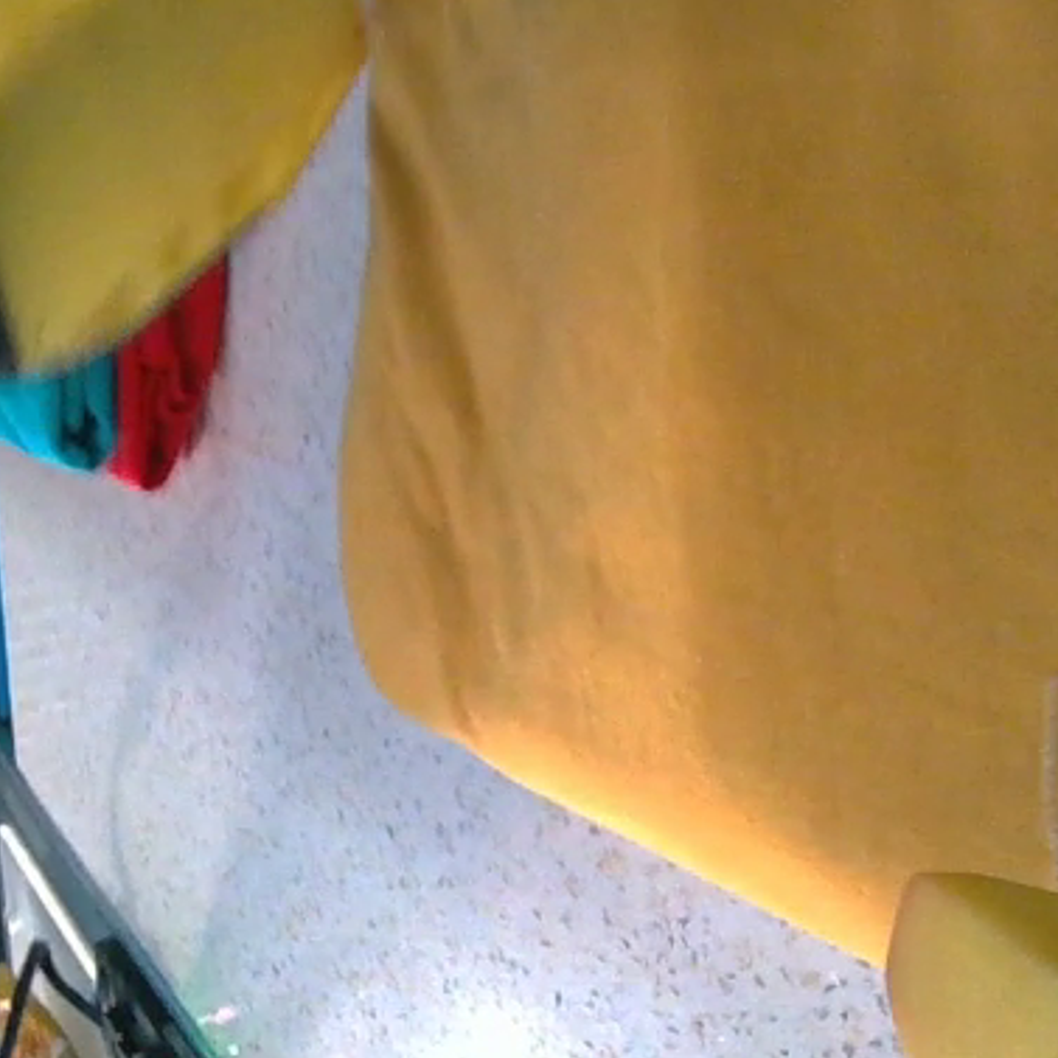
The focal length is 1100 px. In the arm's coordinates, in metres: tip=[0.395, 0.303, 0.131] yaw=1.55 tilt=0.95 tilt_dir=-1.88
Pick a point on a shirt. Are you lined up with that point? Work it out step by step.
Shirt: pixel (820, 315)
Spot straight below the gripper: (1015, 665)
Error right in the picture ≈ -0.033 m
Error up in the picture ≈ 0.047 m
Picture right, in the arm's axes = (cos(yaw), sin(yaw)) = (cos(1.55), sin(1.55)) = (0.021, 1.000)
Picture up, in the arm's axes = (-sin(yaw), cos(yaw)) = (-1.000, 0.021)
Move = error right × picture right + error up × picture up = -0.033 × (0.021, 1.000) + 0.047 × (-1.000, 0.021) = (-0.048, -0.032) m
Target = tip + move = (0.395, 0.303) + (-0.048, -0.032) = (0.347, 0.271) m
Distance to move = √((-0.048)² + (-0.032)²) = 0.058 m
Lined up (within 0.02 m)? 0.058 ≥ 0.02, so no
